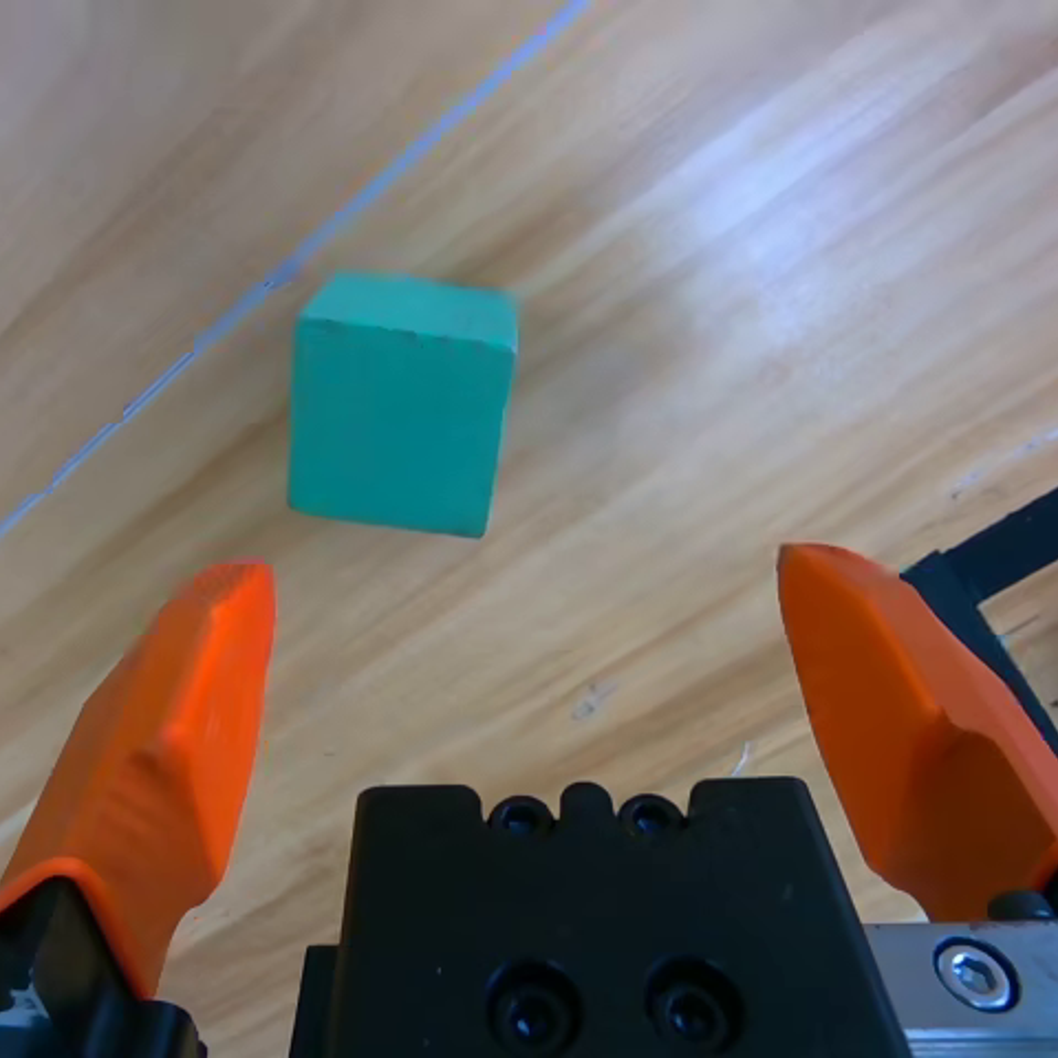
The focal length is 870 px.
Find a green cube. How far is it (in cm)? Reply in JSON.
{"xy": [404, 362], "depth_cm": 15.6}
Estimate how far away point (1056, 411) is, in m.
0.199
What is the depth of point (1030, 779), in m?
0.085
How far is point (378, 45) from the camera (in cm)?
16.8
